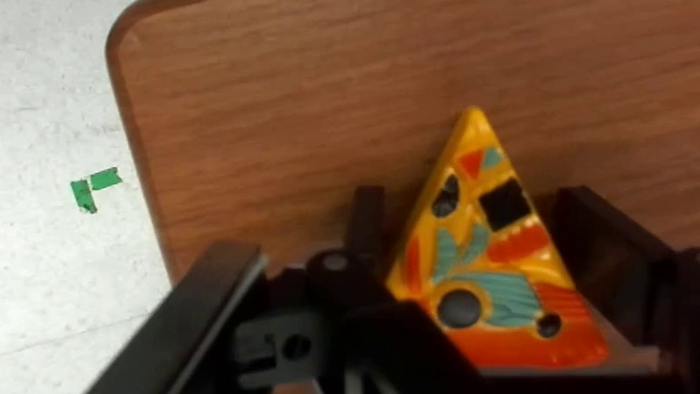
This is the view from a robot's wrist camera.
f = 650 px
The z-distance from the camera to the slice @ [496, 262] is 16cm.
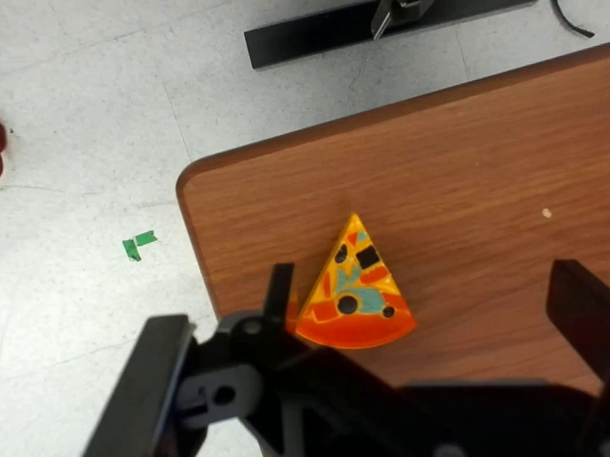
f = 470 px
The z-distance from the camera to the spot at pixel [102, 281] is 107cm.
